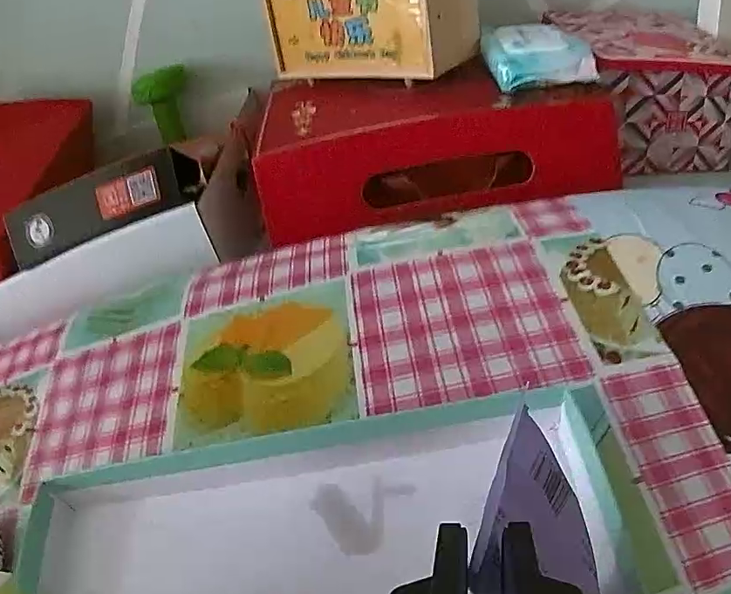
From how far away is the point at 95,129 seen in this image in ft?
2.128

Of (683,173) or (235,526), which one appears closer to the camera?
(235,526)

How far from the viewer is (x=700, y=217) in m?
0.330

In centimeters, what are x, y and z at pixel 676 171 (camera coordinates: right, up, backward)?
(33.6, 15.7, -51.8)

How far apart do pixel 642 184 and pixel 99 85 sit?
67.6 cm

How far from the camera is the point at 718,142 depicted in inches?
19.45

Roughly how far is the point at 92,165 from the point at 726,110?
0.754 meters

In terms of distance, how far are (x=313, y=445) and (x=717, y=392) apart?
20.3 centimetres

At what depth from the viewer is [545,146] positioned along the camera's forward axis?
441 mm

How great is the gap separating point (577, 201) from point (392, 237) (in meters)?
0.139

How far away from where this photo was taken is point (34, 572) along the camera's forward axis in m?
0.216

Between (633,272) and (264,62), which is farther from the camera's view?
(264,62)

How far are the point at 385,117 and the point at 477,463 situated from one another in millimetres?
326

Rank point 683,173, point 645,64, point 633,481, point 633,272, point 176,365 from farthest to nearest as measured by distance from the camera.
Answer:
1. point 683,173
2. point 645,64
3. point 176,365
4. point 633,272
5. point 633,481

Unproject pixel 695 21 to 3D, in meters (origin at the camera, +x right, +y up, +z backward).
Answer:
(0.393, 0.387, -0.535)

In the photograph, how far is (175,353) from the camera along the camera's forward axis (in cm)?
33.6

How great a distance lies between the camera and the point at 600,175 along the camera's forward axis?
0.447m

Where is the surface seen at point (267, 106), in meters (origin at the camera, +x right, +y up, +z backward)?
(-0.110, 0.205, -0.545)

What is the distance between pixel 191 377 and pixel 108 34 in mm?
526

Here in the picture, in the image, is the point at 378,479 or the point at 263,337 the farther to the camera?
the point at 263,337

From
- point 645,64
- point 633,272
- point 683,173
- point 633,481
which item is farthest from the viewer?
point 683,173

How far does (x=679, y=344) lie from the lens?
9.99 inches

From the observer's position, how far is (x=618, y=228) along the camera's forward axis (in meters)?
0.338
